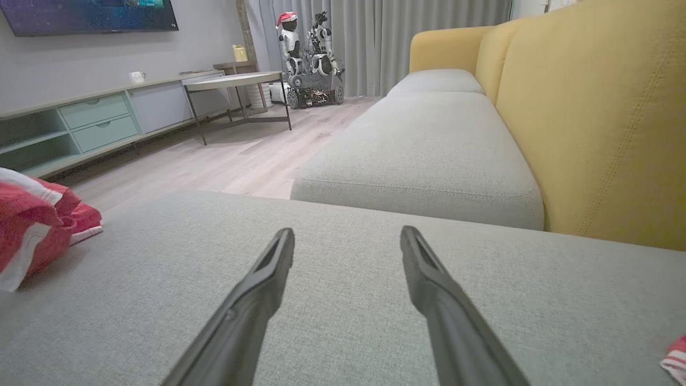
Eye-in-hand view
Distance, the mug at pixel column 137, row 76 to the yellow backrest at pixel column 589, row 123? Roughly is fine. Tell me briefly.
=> Close to 270 cm.
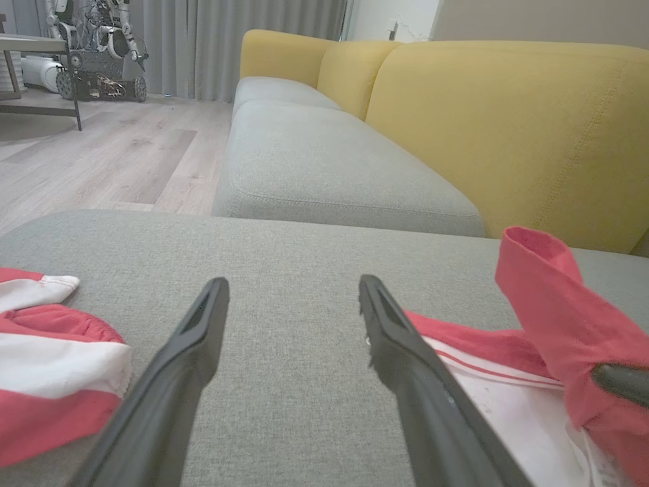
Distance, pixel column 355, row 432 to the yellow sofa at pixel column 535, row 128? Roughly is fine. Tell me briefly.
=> Close to 73 cm.
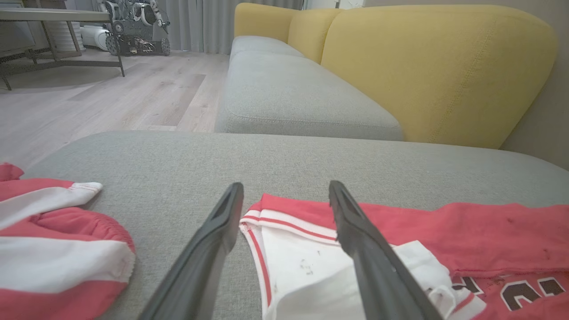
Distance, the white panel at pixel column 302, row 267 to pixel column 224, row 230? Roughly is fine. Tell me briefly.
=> Close to 11 cm.
